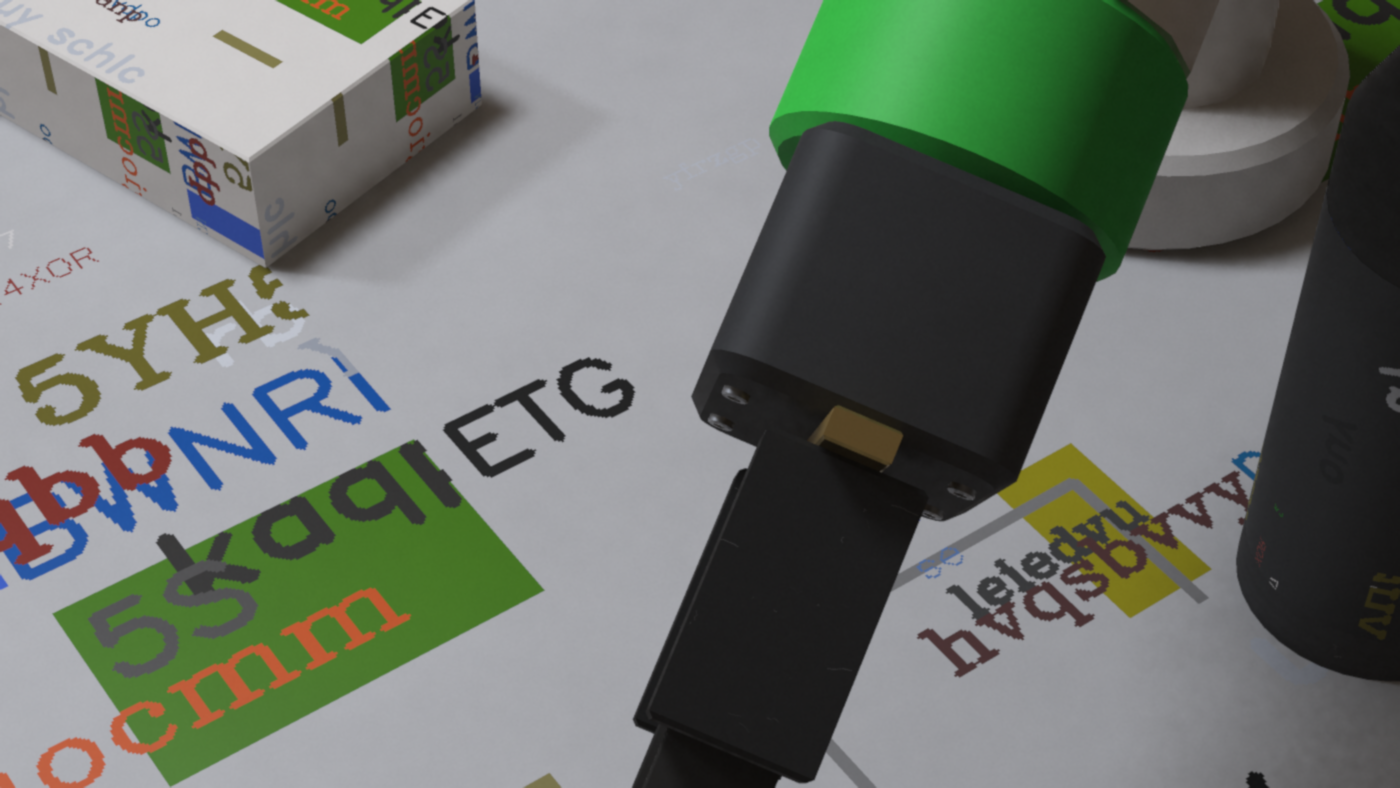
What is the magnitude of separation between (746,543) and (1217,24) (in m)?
0.33

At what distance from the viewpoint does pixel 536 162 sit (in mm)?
733

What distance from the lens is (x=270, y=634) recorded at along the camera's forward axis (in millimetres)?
607

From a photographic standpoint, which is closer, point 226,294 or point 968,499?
point 968,499

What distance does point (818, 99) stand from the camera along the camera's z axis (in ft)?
1.43

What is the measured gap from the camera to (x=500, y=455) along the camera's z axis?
2.133 ft

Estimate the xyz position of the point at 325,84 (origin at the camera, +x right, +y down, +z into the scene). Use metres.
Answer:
(-0.105, -0.087, 0.694)

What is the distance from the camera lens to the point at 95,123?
28.03 inches

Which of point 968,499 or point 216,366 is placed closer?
point 968,499

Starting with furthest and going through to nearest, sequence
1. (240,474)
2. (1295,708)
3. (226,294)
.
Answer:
(226,294), (240,474), (1295,708)

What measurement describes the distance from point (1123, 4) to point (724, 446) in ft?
0.80

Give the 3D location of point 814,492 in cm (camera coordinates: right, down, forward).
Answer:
(1.9, 1.6, 40.9)

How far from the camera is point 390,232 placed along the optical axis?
2.333ft

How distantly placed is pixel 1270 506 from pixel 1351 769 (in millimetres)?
64

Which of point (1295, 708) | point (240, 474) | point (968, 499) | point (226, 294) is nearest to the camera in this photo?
point (968, 499)

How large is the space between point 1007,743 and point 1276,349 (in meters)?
0.16

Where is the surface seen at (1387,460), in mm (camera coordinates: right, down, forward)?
(153, 15, 550)

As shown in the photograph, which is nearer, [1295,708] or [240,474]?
[1295,708]

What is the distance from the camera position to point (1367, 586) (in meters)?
0.58

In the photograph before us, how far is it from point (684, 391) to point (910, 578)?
0.285 feet

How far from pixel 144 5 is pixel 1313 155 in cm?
33.9

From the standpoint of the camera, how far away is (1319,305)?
546 millimetres

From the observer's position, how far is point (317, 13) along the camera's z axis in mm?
717
